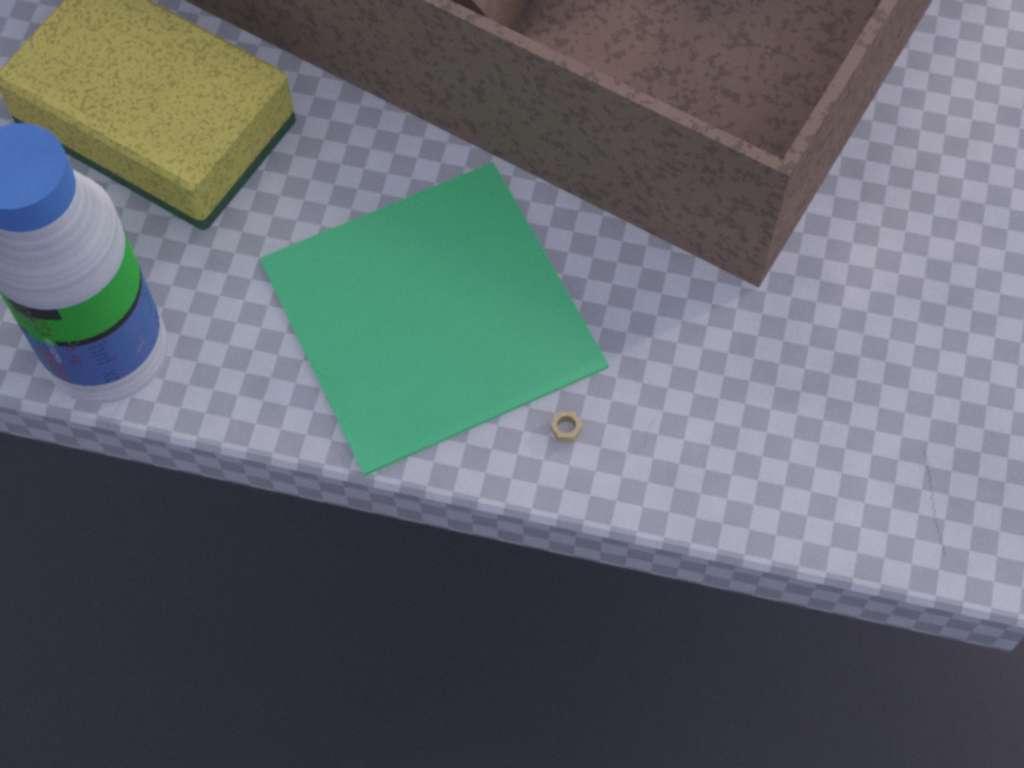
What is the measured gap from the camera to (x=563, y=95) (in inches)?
22.30

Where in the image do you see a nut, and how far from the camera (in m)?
[566,418], 0.576 m

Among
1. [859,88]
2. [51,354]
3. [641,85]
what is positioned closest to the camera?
[51,354]

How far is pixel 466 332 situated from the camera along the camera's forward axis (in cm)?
59.1

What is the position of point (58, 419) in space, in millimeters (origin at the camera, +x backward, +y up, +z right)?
(-582, -13, -160)

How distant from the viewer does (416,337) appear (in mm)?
590

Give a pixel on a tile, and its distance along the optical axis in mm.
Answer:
(431, 317), 594 mm

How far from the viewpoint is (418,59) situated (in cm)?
59.9

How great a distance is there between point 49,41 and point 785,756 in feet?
2.833

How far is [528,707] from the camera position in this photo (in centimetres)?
128.4

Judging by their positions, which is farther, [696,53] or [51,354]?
[696,53]

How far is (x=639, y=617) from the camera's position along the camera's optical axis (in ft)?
4.314

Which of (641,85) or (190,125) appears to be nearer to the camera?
(190,125)

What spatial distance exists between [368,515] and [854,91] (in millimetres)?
839

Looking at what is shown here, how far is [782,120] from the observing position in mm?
629

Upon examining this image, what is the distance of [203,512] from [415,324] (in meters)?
0.804

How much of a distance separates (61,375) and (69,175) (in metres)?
0.099

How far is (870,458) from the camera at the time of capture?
0.572 metres

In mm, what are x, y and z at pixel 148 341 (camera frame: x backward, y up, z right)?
(-568, 15, -125)
